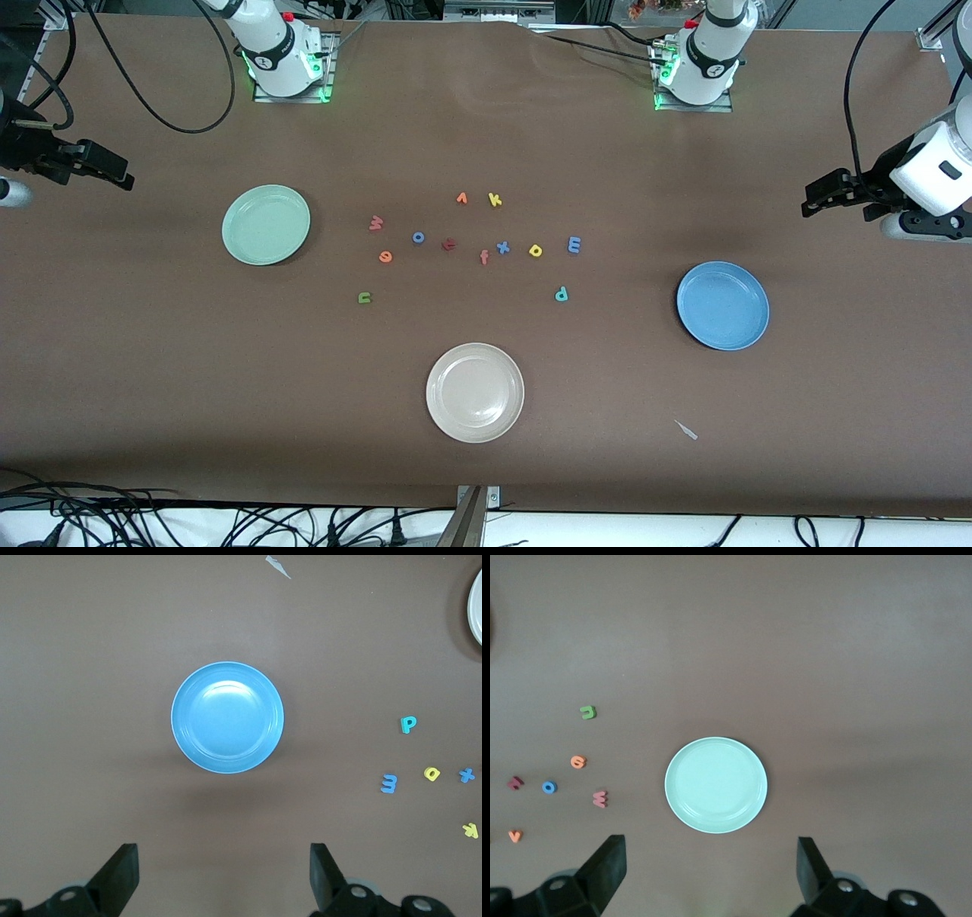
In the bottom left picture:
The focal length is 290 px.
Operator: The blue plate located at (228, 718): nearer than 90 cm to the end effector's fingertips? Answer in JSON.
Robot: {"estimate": true}
